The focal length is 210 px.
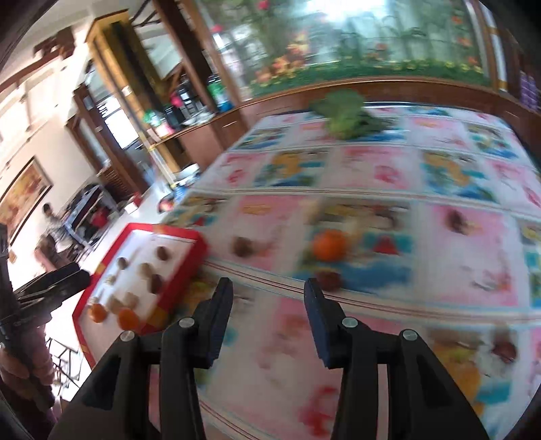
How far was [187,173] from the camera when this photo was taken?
181.6 centimetres

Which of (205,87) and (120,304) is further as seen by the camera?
(205,87)

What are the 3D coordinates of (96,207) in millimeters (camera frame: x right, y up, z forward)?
(-3294, 397, 2966)

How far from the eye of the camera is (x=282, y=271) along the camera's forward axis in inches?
8.77

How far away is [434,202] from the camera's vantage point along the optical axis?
196 mm

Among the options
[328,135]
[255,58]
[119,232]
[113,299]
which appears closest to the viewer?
[113,299]

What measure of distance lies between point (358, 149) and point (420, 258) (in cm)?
23.9

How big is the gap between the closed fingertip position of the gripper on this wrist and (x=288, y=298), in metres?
0.08

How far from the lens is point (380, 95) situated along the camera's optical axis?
0.85 m

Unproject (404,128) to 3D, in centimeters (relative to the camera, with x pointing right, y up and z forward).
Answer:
(28.2, 20.7, 32.6)

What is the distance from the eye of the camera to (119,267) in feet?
1.04

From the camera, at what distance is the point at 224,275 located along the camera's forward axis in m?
0.25

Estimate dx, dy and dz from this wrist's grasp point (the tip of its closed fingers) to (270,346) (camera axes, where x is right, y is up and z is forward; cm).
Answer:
(0.1, -7.0, 3.8)

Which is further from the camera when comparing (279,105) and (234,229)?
(279,105)

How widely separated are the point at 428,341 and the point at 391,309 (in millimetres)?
49

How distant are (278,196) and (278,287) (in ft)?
0.51

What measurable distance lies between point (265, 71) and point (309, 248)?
4.408ft

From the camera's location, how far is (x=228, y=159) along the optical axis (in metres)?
0.48

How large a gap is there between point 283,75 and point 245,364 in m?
1.41

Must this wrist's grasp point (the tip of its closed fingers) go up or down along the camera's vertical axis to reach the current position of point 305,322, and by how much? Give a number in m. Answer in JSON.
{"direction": "down", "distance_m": 0.048}

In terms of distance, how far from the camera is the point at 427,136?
0.28 meters

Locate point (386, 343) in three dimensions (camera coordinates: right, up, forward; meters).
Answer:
(0.048, -0.046, 0.064)

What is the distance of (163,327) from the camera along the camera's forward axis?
0.689ft

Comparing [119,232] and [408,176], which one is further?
[119,232]

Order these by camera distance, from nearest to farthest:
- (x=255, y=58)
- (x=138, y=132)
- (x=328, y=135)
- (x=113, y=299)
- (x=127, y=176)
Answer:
(x=113, y=299)
(x=328, y=135)
(x=255, y=58)
(x=138, y=132)
(x=127, y=176)

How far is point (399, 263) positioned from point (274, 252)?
0.463 feet

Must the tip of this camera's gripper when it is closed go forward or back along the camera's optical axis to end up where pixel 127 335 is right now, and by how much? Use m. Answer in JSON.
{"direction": "back", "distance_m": 0.068}
